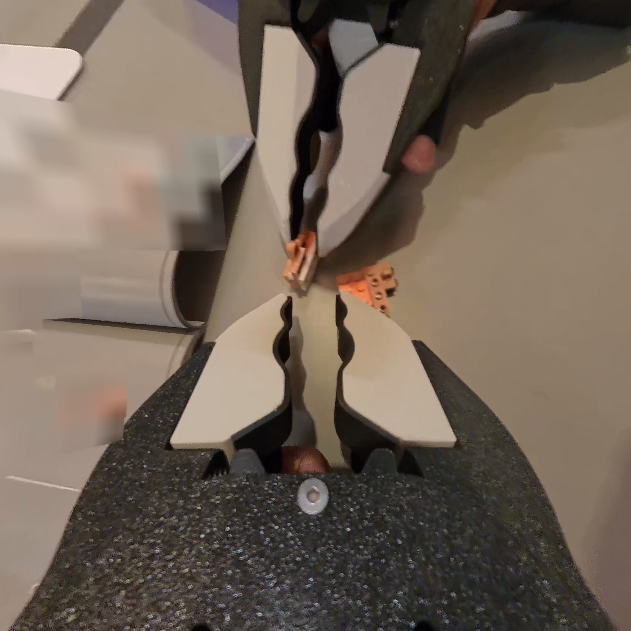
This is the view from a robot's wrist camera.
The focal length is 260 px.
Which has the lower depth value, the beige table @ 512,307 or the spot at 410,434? the spot at 410,434
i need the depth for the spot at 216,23 259 millimetres
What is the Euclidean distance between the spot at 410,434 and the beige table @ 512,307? 126 millimetres
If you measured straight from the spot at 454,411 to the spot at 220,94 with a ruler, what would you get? 294 millimetres
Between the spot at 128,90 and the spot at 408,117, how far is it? 282 millimetres
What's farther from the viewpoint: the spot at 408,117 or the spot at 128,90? the spot at 128,90
